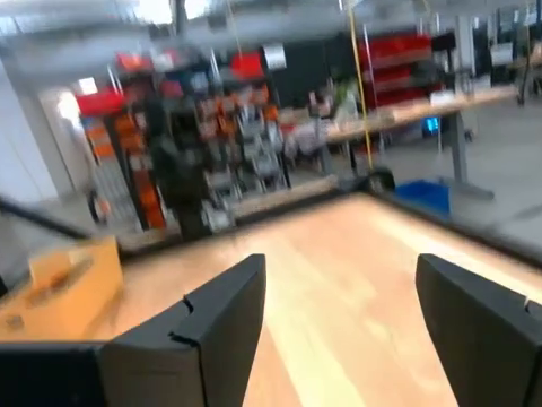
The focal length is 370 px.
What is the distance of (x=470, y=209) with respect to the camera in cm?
253.6

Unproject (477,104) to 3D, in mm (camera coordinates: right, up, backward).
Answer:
(1515, 728, -2556)

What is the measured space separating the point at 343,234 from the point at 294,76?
387.9 centimetres

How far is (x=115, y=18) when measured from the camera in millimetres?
4870

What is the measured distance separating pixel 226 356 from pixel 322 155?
2.630m

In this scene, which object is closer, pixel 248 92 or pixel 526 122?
pixel 248 92

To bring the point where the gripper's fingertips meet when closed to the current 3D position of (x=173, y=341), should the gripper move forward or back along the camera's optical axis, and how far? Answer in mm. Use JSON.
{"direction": "back", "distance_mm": 47}

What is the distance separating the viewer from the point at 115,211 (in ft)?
9.091

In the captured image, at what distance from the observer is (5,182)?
16.945 ft

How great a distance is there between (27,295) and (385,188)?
0.676 metres

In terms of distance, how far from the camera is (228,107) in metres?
2.215

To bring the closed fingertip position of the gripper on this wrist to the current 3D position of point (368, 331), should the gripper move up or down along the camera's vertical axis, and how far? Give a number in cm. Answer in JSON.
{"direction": "down", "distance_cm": 11.2}

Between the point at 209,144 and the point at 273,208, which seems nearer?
the point at 209,144

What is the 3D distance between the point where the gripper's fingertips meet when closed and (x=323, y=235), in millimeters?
526

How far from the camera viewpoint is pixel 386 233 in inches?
22.45

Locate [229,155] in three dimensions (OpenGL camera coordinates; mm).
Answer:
(-65, 78, -603)

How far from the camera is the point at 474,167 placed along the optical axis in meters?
3.372

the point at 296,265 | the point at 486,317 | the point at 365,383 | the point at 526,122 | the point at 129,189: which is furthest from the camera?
the point at 526,122

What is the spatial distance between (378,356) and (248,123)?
79.96 inches

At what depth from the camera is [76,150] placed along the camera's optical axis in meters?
5.229

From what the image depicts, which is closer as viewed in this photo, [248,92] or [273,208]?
[273,208]

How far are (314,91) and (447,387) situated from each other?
4.269 metres

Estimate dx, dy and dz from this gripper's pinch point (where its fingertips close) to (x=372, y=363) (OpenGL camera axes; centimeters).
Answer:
(7.1, -12.5, -21.5)

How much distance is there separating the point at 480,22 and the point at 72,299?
627.9 cm

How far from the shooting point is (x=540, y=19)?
16.815 feet

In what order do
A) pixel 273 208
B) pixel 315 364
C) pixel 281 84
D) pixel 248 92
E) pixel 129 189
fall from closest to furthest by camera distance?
pixel 315 364 → pixel 273 208 → pixel 248 92 → pixel 129 189 → pixel 281 84

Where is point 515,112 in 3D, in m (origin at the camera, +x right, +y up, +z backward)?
(3.709, 1.383, -5.211)
